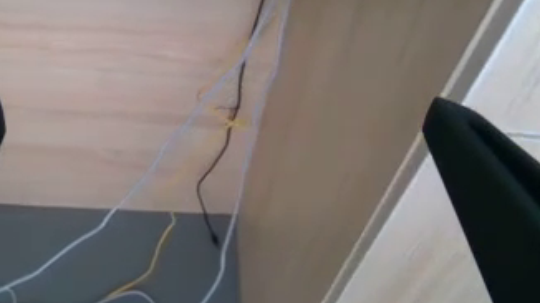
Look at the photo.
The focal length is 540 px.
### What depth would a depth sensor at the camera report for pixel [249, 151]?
111.0 cm

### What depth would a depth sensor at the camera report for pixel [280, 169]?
88.6 cm

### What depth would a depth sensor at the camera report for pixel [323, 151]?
69.6 cm

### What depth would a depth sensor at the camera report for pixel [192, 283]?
115.4 cm

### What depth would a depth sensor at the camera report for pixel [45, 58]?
90.7 cm

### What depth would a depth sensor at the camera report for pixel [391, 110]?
52.0 cm

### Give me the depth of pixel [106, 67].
93.5 cm

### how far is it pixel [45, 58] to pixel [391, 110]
64.4 cm

